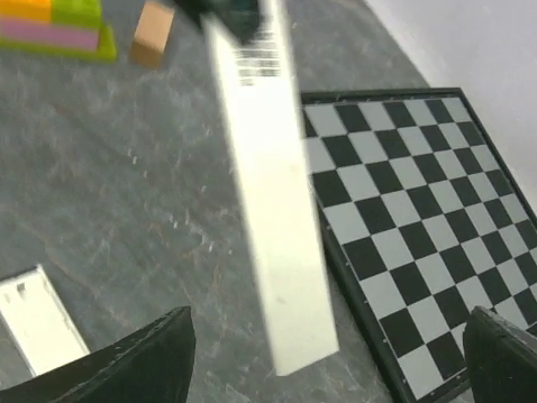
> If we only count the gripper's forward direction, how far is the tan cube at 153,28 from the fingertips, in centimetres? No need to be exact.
32
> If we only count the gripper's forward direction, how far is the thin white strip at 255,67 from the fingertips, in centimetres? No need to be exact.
7
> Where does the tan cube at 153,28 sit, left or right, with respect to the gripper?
left
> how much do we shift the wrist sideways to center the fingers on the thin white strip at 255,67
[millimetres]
24 left
